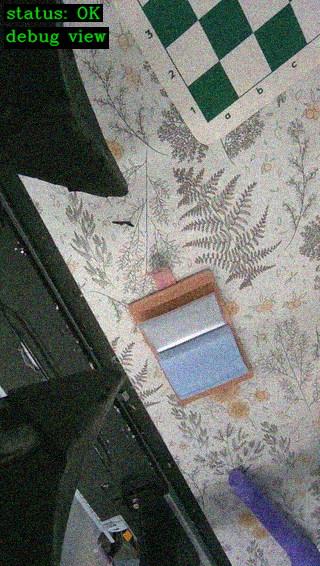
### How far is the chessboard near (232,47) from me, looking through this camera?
0.264m or so.

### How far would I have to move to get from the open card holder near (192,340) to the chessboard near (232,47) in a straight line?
~0.302m

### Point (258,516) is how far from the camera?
The depth is 0.418m.

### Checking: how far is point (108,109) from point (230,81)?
Roughly 0.120m in a straight line.

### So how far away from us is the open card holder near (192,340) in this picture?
I'd estimate 0.348m.

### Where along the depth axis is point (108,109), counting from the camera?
0.277m or so.

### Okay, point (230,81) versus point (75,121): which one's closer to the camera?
Point (75,121), by the look of it.

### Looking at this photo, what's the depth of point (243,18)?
About 0.258m.

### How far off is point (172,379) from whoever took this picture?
Estimated at 0.361m.

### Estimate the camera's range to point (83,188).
Depth: 0.137m.

